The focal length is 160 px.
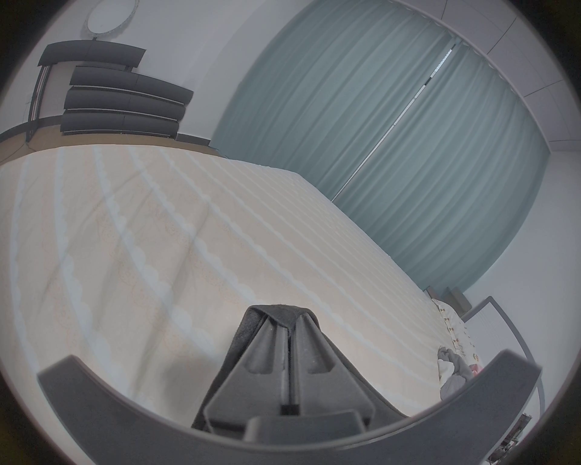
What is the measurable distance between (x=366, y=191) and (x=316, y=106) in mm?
888

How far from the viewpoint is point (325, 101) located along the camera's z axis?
1121 mm

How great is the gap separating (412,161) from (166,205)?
1522 millimetres

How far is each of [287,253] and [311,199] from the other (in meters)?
0.501

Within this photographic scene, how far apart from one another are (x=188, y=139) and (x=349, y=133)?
1.703 metres

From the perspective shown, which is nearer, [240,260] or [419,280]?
[240,260]

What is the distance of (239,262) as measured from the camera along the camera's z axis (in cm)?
20.6

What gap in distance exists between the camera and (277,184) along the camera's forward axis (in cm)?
60.4

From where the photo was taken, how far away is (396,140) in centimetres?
100.7

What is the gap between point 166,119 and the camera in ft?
3.593

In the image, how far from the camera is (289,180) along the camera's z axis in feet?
2.598

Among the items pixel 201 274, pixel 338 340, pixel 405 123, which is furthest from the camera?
pixel 405 123

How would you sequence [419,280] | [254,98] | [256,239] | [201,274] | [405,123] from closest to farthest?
[201,274] < [256,239] < [405,123] < [419,280] < [254,98]

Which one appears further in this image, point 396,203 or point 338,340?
point 396,203

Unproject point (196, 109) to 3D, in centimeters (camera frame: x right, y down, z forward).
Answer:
(-100.6, -132.2, 125.3)

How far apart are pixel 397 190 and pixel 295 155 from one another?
95.3 centimetres

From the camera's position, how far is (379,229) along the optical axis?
1.259m

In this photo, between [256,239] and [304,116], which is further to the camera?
[304,116]

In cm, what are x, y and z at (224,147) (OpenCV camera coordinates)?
(-78.0, -100.6, 163.5)

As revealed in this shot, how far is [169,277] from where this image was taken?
5.15 inches

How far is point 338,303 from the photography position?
266 millimetres

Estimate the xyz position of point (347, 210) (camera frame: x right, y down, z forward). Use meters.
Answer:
(0.502, -0.195, 1.327)

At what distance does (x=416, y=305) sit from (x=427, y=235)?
85.4cm
